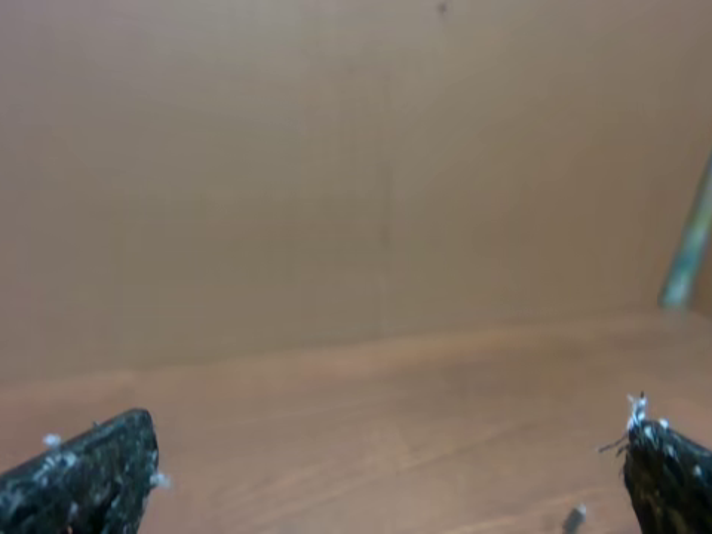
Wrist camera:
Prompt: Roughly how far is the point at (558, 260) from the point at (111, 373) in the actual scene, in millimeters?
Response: 766 mm

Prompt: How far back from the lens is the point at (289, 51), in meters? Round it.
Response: 0.63 m

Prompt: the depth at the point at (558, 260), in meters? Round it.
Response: 0.89 m

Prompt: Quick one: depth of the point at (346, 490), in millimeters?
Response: 526 mm

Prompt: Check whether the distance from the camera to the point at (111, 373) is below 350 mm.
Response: No

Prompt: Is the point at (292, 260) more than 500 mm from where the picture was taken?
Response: Yes

